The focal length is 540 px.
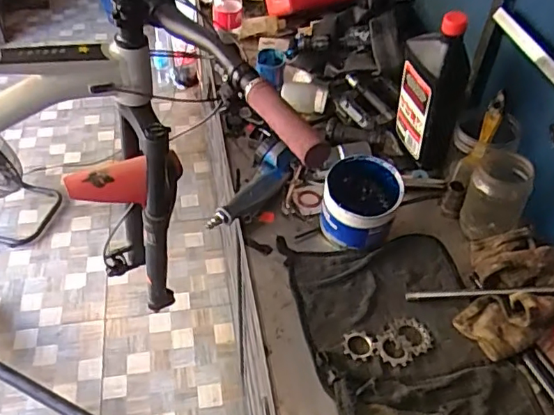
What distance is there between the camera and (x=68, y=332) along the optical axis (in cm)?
157.1

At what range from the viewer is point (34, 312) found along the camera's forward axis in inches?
63.53

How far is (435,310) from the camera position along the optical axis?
677 millimetres

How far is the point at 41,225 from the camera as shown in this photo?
1.862 m

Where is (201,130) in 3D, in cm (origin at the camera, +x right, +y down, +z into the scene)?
(-30.5, -31.1, 217.7)

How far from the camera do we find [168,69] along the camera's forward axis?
2329mm

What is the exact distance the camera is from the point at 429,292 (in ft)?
2.282

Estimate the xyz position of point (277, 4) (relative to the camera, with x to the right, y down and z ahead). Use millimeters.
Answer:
(0, -430, 1144)

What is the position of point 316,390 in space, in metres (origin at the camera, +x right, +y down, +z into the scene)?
(0.043, 0.204, 0.601)

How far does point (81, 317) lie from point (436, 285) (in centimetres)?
122.3

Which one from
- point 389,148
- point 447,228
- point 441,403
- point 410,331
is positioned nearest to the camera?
point 441,403

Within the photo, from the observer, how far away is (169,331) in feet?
5.251

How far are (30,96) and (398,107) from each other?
0.561 m

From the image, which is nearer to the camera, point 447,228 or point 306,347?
point 306,347

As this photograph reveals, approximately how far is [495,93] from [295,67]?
1.197ft

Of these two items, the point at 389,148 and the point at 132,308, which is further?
the point at 132,308

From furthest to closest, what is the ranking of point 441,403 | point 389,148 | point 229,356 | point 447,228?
1. point 229,356
2. point 389,148
3. point 447,228
4. point 441,403

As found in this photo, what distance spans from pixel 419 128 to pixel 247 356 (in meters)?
0.530

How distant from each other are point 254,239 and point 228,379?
86.4 cm

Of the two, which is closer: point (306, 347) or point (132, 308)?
point (306, 347)

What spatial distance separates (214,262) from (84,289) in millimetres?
420

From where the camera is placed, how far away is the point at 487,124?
2.583 feet

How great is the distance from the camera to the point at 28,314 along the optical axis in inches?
63.11
